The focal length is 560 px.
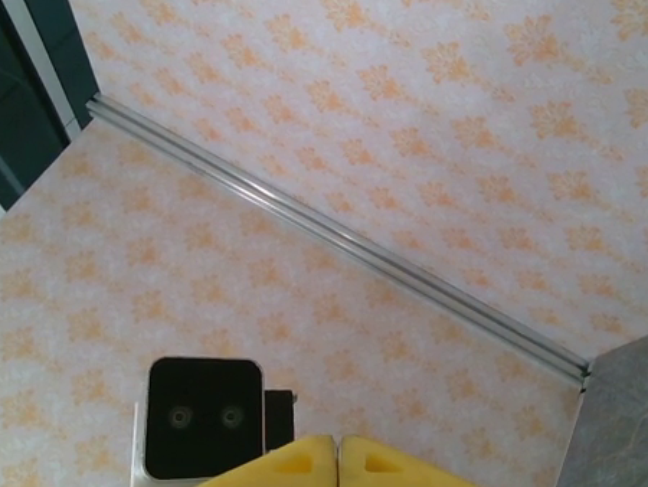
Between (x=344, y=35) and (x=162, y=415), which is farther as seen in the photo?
(x=344, y=35)

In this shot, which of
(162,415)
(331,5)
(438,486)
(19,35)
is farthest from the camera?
(19,35)

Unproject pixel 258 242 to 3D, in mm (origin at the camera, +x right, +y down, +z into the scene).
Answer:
(-109, -1, 950)

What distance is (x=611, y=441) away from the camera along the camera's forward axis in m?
0.694

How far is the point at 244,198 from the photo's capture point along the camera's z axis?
97.8 cm

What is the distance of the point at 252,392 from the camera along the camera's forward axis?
206 millimetres

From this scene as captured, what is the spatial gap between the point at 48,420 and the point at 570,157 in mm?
764

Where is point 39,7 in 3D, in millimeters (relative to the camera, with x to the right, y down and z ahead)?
(-1268, -1050, 2549)

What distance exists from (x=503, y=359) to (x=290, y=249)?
1.311ft

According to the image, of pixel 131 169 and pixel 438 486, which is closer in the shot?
pixel 438 486

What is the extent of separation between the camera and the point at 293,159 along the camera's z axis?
86.8cm

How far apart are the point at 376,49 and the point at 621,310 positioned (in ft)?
1.603

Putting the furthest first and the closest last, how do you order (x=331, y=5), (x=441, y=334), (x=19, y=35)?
(x=19, y=35) → (x=441, y=334) → (x=331, y=5)

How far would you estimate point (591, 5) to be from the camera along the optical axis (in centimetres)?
45.4

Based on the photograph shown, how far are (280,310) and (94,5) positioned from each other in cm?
51.9

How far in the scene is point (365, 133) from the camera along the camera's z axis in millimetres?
731

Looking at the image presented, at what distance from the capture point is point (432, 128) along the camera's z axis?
662 mm

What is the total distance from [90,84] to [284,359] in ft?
8.554

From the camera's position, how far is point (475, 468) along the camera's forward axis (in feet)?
2.774

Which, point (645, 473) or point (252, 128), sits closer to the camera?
point (645, 473)

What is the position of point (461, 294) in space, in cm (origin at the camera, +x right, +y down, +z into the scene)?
(23.0, 8.5, 93.1)

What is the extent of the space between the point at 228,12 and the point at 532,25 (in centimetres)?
35.8

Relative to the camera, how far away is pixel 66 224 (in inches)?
36.19
